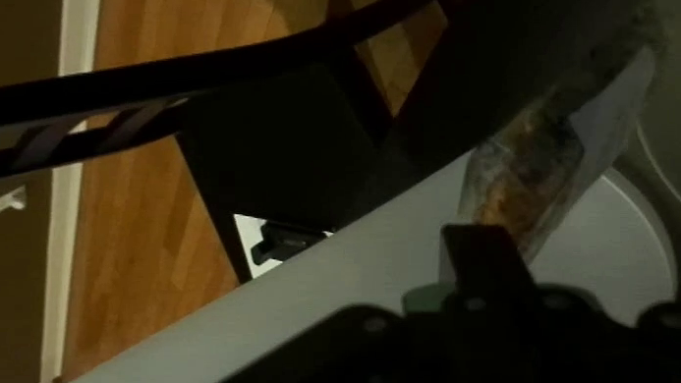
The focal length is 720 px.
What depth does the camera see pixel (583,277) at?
13.9 inches.
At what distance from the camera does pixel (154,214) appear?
102.4 inches.
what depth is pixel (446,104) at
Looks like 18.3 inches.
